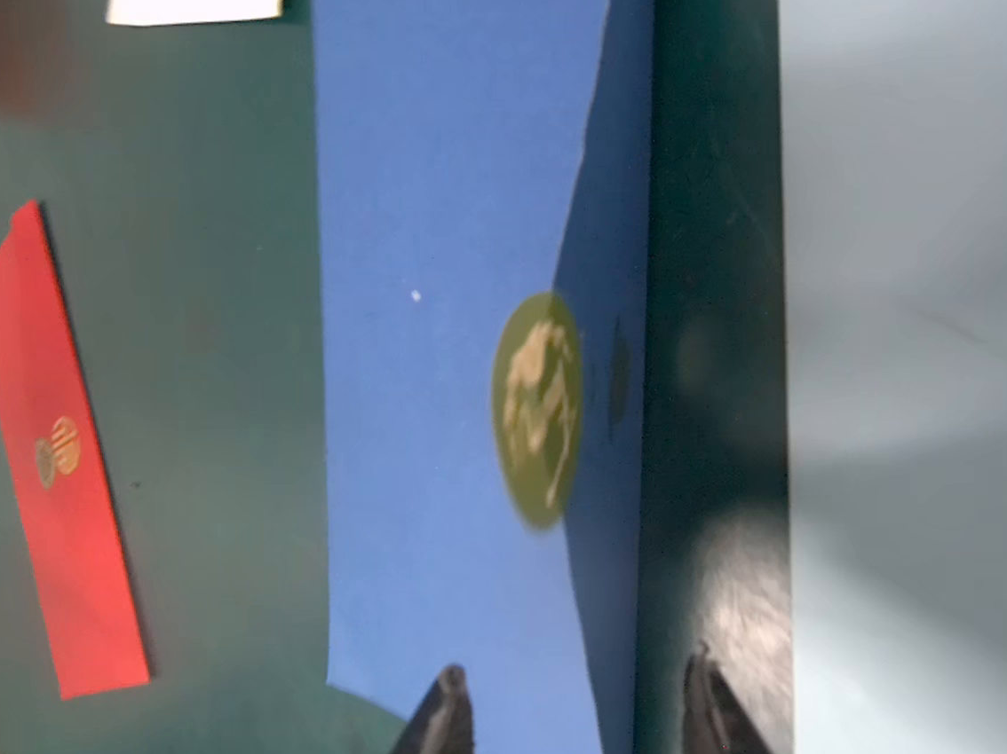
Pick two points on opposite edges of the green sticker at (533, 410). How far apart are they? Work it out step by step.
Actual span ≈ 1.3 cm
Edge pixels: (492, 410), (581, 410)
Apparent span = 581 − 492 = 89 px
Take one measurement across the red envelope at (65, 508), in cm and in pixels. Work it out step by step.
Actual span ≈ 22.2 cm
Edge pixels: (4, 241), (107, 689)
Apparent span = √((107 − 4)² + (689 − 241)²) = 460 px
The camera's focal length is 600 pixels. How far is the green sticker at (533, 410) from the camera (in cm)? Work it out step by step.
Depth = focal length × actual span / apparent span = 600 × 1.3 / 89 = 8.8 cm
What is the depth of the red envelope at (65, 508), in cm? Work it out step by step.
Depth = focal length × actual span / apparent span = 600 × 22.2 / 460 = 29.0 cm
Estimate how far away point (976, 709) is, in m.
0.104
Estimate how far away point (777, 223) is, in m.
0.116
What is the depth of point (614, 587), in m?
0.128
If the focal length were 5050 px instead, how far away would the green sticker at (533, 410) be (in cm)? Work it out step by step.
Depth = focal length × actual span / apparent span = 5050 × 1.3 / 89 = 73.8 cm
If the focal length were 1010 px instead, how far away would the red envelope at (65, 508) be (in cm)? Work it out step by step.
Depth = focal length × actual span / apparent span = 1010 × 22.2 / 460 = 48.7 cm
